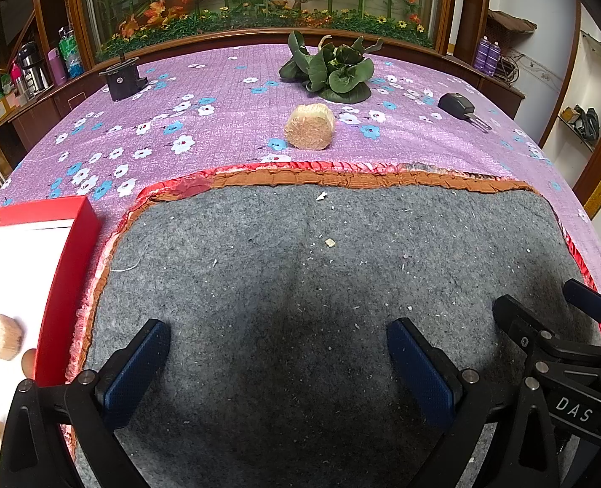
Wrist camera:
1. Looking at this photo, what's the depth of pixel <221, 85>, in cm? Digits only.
29.0
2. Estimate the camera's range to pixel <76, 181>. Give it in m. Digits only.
0.168
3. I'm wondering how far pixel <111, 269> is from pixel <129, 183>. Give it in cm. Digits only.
8.6
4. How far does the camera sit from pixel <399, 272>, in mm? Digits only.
125
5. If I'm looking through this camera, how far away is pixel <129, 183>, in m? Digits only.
0.164
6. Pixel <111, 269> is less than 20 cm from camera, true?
Yep
